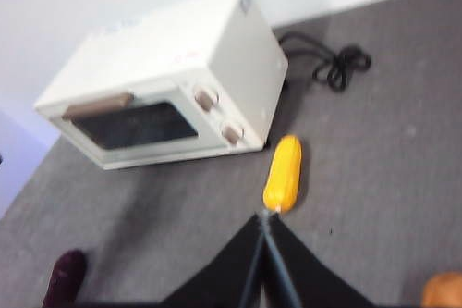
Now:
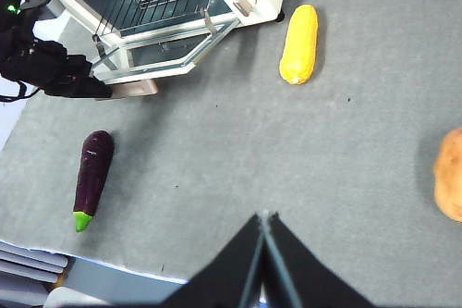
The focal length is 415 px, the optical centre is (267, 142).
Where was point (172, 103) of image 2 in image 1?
[153, 222]
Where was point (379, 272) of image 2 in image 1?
out of view
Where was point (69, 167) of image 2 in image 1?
[36, 287]
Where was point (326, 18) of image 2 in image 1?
[310, 150]
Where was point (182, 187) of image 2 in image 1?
out of view
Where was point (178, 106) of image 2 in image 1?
[159, 227]
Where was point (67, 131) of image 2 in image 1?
[41, 247]
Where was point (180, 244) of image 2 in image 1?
out of view
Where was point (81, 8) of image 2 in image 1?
[74, 127]
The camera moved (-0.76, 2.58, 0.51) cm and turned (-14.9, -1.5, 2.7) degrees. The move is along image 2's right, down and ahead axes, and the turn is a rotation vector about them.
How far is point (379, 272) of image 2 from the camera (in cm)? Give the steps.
Same point in image 1: out of view, so can't triangulate
Depth by eye: about 42.4 cm
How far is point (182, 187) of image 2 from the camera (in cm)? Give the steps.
Same point in image 1: out of view, so can't triangulate
Depth by eye: about 60.2 cm
